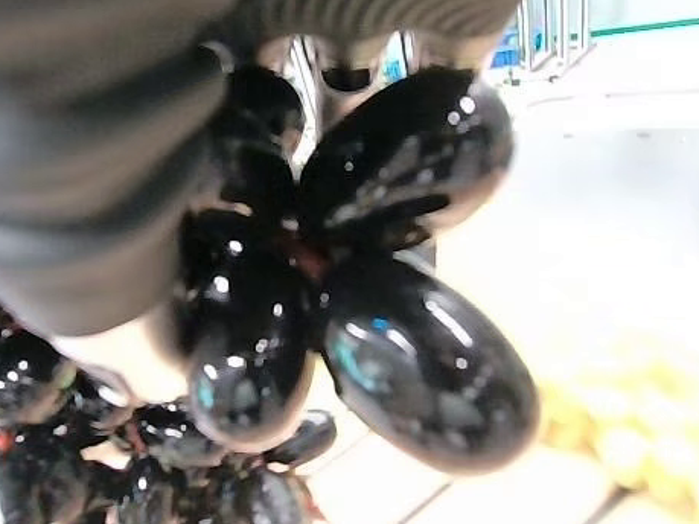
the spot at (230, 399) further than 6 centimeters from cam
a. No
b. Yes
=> b
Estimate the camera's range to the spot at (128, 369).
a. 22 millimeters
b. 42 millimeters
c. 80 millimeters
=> c
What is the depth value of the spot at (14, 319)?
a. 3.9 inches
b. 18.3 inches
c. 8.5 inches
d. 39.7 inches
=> a
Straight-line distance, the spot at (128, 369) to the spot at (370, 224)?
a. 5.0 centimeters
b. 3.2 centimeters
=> a
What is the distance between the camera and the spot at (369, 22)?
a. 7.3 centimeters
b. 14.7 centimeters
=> a
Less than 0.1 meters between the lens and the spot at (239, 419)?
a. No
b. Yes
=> b
